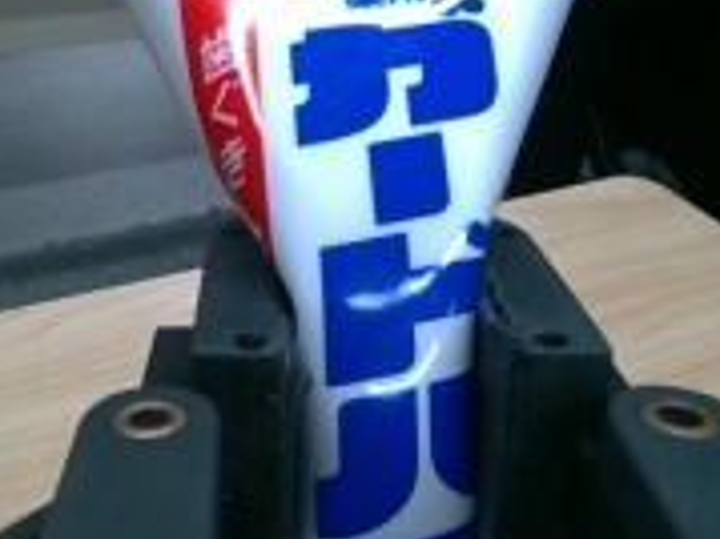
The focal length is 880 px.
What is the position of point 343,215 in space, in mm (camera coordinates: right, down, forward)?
(-2, -5, 84)

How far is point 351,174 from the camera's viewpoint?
83 millimetres

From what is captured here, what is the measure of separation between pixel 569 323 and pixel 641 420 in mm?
12

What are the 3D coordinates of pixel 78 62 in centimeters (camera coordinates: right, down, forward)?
(-69.4, -51.1, 207.4)

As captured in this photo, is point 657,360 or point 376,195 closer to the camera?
point 376,195

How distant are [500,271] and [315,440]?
0.026 m

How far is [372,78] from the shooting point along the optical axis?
0.268 feet

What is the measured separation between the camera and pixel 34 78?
1964mm

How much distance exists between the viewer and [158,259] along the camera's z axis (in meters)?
1.484

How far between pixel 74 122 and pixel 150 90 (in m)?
0.232

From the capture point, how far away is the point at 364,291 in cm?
8.6

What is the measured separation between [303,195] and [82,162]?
172.2 centimetres

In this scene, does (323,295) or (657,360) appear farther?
(657,360)

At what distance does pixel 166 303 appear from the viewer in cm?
44.3

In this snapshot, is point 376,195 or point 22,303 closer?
point 376,195

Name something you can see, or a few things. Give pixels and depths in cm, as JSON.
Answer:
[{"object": "toothpaste tube", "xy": [384, 251], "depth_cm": 8.6}]

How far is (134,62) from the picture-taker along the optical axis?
211.4 centimetres

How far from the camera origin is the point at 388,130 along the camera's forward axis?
83mm
